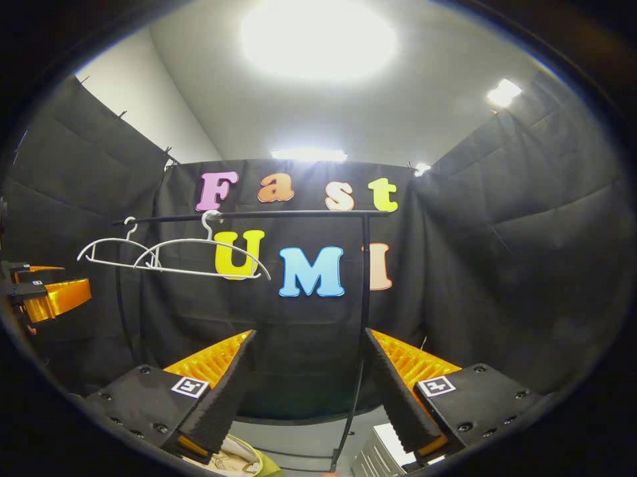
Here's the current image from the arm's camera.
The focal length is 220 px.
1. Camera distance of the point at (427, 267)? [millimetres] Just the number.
1037
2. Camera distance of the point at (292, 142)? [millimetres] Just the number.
2660
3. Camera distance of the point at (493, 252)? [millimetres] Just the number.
629
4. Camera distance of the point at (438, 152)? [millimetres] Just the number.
2553
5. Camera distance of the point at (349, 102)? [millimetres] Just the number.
1907
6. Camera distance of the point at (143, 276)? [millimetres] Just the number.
868
